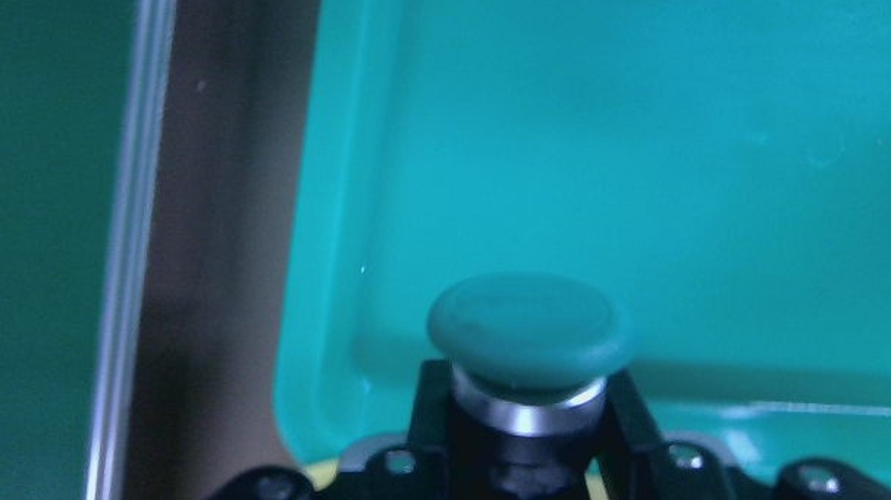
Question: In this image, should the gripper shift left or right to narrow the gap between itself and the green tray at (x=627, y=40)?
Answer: Right

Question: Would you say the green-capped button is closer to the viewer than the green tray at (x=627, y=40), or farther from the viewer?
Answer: Closer

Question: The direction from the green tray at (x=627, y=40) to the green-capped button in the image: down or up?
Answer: Down

